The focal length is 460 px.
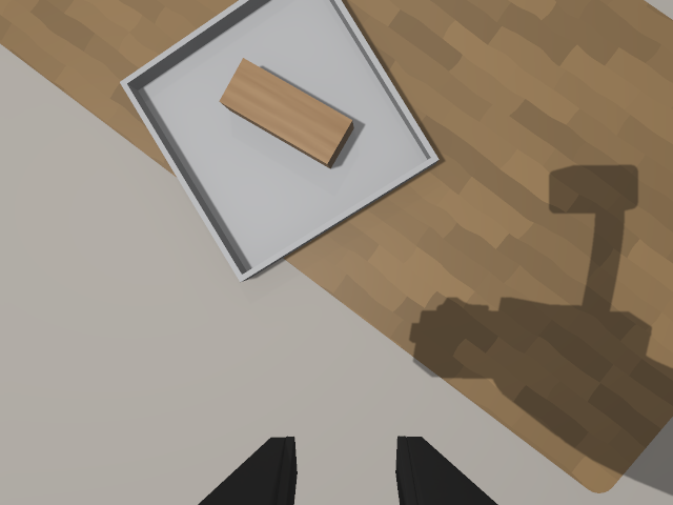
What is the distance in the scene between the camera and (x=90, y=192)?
0.313m

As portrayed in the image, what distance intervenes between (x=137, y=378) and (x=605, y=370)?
1.010ft

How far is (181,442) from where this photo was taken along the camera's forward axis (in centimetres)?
31.3

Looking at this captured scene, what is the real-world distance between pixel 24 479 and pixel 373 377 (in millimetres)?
260

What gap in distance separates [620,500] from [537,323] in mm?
124

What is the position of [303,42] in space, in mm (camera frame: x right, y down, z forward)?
(-21, -135, 293)

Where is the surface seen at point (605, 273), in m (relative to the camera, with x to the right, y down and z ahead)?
(0.168, 0.013, 0.284)

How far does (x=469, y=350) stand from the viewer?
293 mm

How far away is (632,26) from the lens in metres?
0.278

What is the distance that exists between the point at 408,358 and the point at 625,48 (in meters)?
0.234

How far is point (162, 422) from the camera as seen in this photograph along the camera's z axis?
0.314 metres

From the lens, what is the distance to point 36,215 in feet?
1.040

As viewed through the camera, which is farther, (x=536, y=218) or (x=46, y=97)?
(x=46, y=97)

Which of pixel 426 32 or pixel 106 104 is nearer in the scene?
pixel 426 32

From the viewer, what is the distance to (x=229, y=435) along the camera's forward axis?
31.0cm

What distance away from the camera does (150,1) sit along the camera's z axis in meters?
0.304
